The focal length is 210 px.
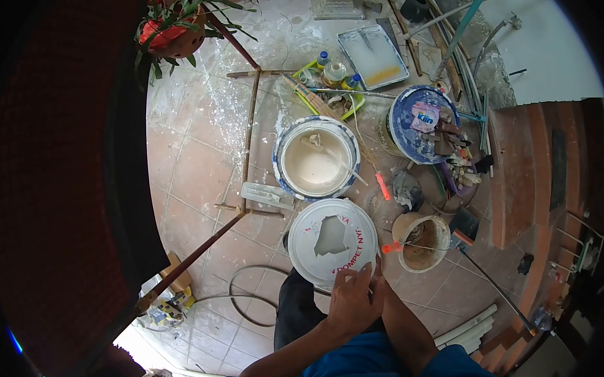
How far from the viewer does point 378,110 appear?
98.6 centimetres

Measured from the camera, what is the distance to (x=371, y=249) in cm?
38.2

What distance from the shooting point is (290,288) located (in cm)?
69.9

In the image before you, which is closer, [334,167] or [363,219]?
[363,219]

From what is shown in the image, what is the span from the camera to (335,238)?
0.47 metres

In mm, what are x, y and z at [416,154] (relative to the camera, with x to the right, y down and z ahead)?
(418, -129, 678)

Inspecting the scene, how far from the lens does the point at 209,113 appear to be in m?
1.06

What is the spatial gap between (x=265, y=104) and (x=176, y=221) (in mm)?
927

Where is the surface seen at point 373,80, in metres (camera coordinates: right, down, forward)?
(0.357, -0.545, 0.897)

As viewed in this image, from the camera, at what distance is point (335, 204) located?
412 millimetres

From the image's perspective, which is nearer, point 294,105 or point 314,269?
point 314,269

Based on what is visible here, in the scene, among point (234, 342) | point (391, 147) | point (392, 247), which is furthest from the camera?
point (234, 342)

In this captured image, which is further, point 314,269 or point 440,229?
point 440,229

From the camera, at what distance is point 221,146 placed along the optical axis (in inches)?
42.57

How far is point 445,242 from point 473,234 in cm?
44.0

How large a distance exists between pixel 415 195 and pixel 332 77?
666 mm

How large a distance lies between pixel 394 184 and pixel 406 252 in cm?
38.8

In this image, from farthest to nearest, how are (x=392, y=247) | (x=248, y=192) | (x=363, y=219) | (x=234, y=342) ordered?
(x=234, y=342) > (x=248, y=192) > (x=392, y=247) > (x=363, y=219)

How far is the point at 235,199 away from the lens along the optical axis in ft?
3.61

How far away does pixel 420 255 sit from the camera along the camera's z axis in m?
0.96

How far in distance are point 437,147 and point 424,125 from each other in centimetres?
9.4

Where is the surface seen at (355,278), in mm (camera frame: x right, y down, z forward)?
(81, 134, 285)

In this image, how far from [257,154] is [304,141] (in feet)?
1.70
